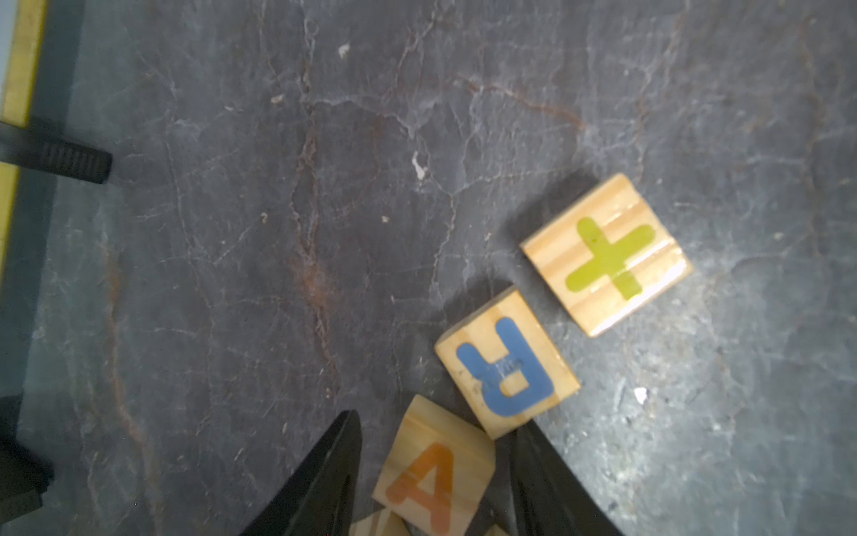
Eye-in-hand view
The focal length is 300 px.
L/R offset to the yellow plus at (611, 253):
Right: 46 millimetres
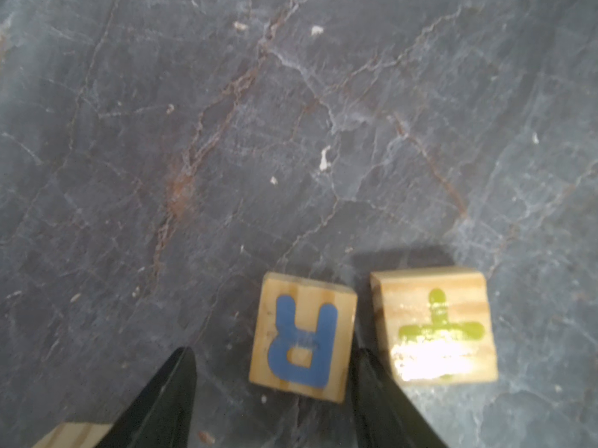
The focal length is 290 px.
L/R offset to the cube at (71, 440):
Left: 66 millimetres
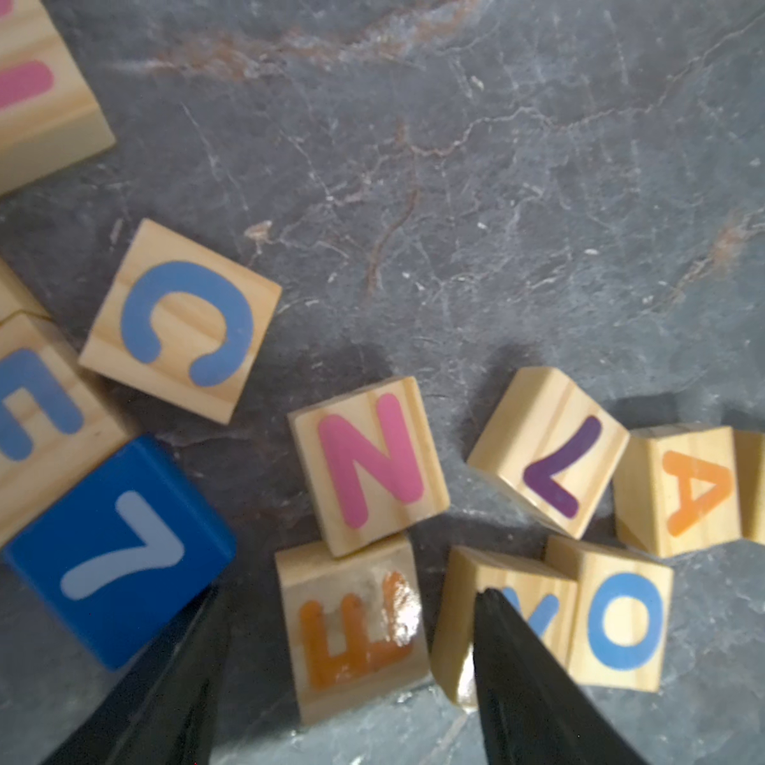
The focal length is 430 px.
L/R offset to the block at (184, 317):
Left: 32 millimetres
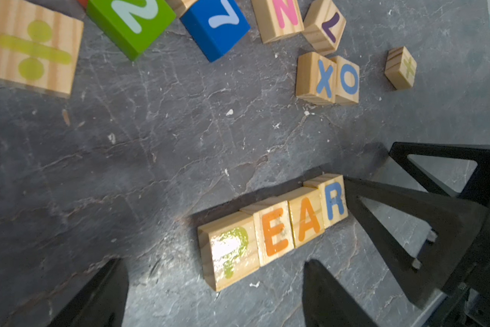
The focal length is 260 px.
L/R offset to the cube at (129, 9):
Left: 38 millimetres
